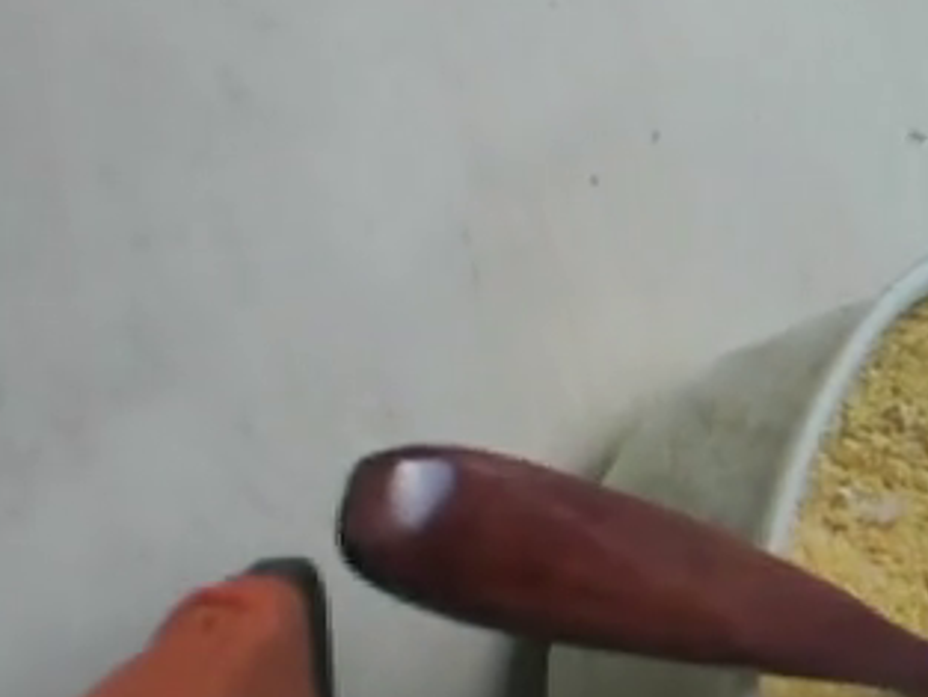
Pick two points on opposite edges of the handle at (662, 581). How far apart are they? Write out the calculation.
Actual span ~ 1.3 cm
Endpoints: (644, 653), (679, 515)
Span in pixels = sqrt((679 - 644)**2 + (653 - 515)**2) = 142 px
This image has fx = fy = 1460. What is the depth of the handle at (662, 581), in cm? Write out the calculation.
Depth = focal length * actual span / span in pixels = 1460 * 1.3 / 142 = 13.4 cm
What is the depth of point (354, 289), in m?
0.185
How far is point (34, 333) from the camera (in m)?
0.151
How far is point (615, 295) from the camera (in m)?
0.227
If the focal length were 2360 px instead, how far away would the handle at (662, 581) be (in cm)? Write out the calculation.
Depth = focal length * actual span / span in pixels = 2360 * 1.3 / 142 = 21.6 cm
